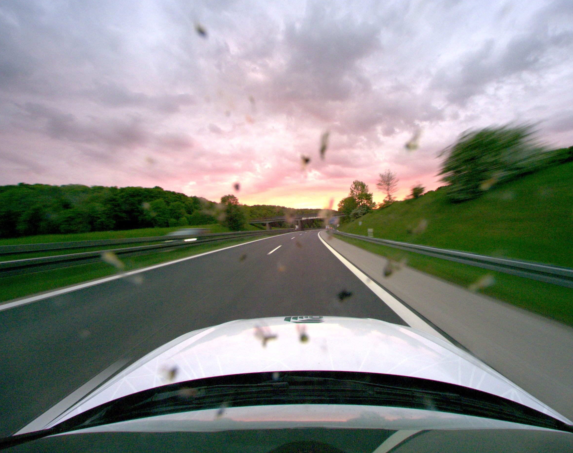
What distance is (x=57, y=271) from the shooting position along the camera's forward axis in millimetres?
8695

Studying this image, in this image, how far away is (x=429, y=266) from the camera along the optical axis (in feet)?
24.8

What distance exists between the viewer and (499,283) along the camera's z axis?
495 centimetres

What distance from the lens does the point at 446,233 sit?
13.1m

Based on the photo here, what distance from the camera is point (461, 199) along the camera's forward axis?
19.1m

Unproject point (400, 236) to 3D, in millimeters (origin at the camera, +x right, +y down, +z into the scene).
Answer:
(8851, 761, 17955)

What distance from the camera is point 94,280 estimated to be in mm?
7293

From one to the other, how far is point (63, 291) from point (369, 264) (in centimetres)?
922

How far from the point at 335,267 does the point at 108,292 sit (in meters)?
6.70

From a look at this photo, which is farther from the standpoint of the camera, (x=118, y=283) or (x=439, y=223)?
(x=439, y=223)

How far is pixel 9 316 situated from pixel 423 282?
28.1ft

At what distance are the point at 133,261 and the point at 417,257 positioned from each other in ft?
39.2

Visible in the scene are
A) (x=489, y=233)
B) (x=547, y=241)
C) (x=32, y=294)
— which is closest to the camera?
(x=32, y=294)

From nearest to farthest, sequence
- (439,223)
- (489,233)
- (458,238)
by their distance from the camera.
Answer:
(489,233) → (458,238) → (439,223)

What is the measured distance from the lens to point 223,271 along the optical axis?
839 centimetres

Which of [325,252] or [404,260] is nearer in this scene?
[404,260]

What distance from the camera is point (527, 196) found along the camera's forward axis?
38.9 feet

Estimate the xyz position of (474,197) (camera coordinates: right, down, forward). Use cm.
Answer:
(1435, -218, 1729)

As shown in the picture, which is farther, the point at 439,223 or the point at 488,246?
the point at 439,223

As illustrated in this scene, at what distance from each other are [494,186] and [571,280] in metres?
16.4

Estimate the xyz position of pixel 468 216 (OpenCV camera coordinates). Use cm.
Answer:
(1126, -61, 1402)

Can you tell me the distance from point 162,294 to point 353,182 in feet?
237

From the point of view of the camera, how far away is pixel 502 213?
455 inches
